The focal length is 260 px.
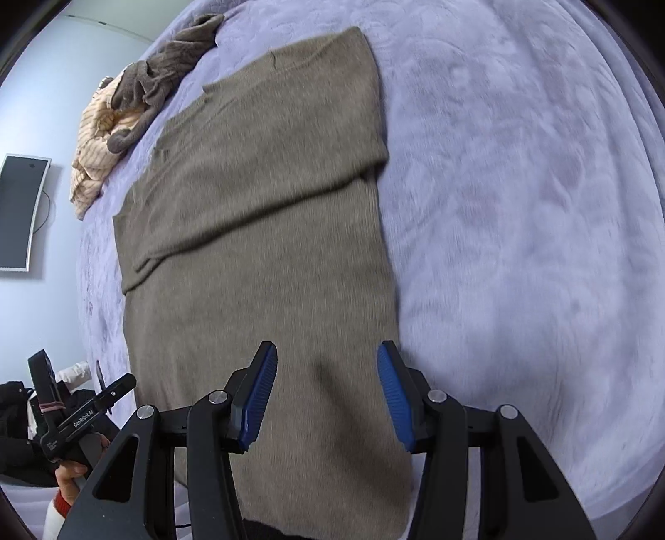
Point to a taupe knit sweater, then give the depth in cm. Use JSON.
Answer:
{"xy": [258, 208], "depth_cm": 19.2}

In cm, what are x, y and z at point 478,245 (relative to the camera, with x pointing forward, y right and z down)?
(12.0, 8.1, -2.1)

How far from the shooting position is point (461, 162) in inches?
4.90

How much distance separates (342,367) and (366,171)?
12.6 cm

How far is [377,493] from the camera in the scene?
0.12 metres

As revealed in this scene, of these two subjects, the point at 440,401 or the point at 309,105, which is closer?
the point at 440,401

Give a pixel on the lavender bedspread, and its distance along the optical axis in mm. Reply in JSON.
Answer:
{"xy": [520, 208], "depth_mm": 107}

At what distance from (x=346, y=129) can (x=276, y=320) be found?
0.15 m

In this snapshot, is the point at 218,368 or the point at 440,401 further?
the point at 218,368

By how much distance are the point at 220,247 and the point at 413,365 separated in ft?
0.59

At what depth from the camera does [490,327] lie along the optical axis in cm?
11.1

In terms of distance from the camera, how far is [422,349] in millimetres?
128

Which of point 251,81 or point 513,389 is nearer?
point 513,389

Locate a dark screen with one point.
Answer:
(19,212)

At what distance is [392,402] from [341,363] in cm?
6.6

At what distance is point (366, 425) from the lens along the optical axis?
0.14 m

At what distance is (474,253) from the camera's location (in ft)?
0.40

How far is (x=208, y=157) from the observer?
0.728 ft

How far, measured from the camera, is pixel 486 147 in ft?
0.38

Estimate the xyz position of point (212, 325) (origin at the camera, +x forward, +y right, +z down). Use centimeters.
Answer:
(20.9, -10.2, 3.7)
